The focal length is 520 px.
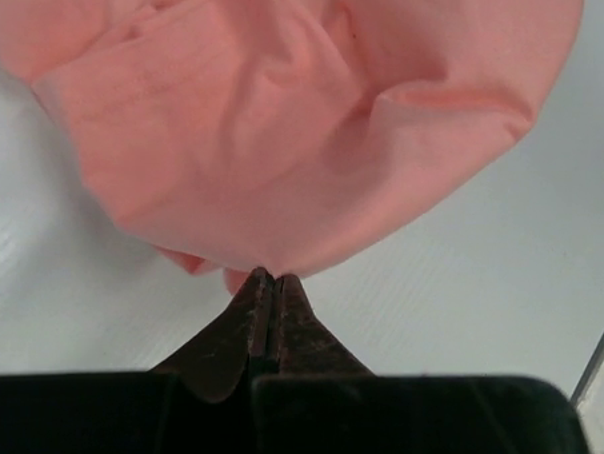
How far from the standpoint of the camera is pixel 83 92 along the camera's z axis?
0.716 ft

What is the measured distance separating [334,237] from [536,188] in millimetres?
281

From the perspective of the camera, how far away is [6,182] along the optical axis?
0.232 metres

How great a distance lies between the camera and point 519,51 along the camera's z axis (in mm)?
212

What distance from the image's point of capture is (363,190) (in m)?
0.173

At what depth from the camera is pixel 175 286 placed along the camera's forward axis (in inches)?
10.54

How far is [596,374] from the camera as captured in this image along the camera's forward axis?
0.420 m

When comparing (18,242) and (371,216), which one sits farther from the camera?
(18,242)

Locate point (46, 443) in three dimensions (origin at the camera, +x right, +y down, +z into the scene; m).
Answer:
(-0.016, 0.013, 0.031)

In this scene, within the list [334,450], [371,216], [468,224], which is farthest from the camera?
[468,224]

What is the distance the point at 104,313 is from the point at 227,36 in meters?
0.147

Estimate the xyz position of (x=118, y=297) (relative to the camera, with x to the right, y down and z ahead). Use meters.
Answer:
(-0.090, 0.034, 0.255)

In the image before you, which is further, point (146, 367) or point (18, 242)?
point (146, 367)

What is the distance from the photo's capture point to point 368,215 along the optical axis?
0.550ft

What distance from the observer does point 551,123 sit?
0.394 meters

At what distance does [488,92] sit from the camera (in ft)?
0.686

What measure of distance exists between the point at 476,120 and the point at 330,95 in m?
0.074

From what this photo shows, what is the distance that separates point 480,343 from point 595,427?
14.5 centimetres

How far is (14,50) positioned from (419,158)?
0.564 feet

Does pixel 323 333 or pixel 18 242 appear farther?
pixel 18 242

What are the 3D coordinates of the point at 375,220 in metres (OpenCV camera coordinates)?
(0.024, -0.002, 0.169)

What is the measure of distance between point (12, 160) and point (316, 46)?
150mm

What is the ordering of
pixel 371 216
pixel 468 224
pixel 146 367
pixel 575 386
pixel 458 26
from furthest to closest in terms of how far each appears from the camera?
pixel 575 386 > pixel 468 224 > pixel 146 367 > pixel 458 26 > pixel 371 216
